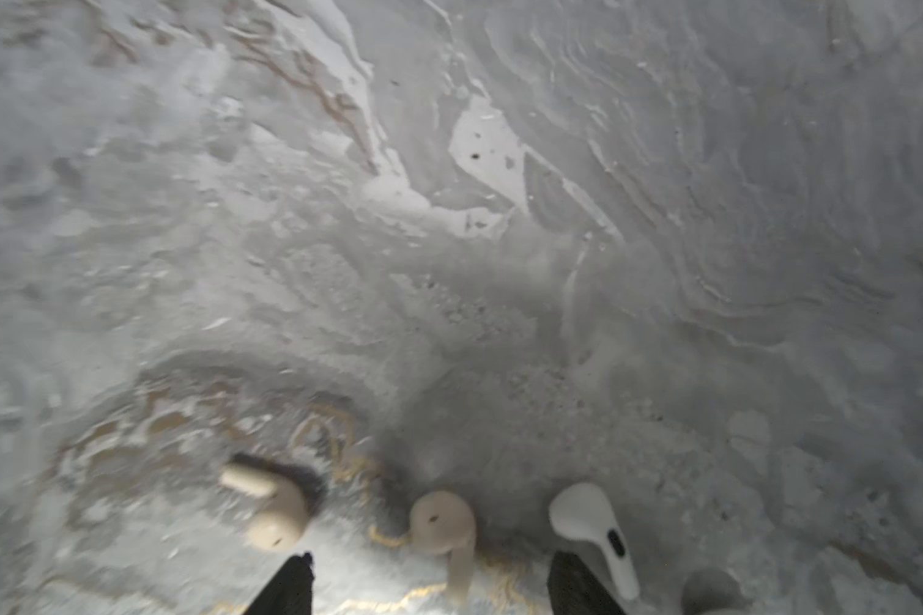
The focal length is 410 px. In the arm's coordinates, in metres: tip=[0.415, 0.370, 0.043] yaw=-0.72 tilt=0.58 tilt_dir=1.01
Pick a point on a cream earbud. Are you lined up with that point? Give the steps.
Cream earbud: at (441, 529)
Going straight down, the gripper lands at: (436, 540)
Offset right in the picture ≈ 0.002 m
Offset up in the picture ≈ 0.003 m
Picture right, in the arm's axes = (cos(yaw), sin(yaw)) = (cos(-0.72), sin(-0.72)) = (0.752, -0.659)
Picture up, in the arm's axes = (-sin(yaw), cos(yaw)) = (0.659, 0.752)
Move = offset right * picture right + offset up * picture up = 0.002 * (0.752, -0.659) + 0.003 * (0.659, 0.752) = (0.003, 0.001) m
Goal = tip + move = (0.415, 0.370) + (0.003, 0.001) = (0.418, 0.371) m
Length of the move = sqrt(0.003^2 + 0.001^2) = 0.003 m
Lined up (within 0.02 m)? 0.003 < 0.02, so yes
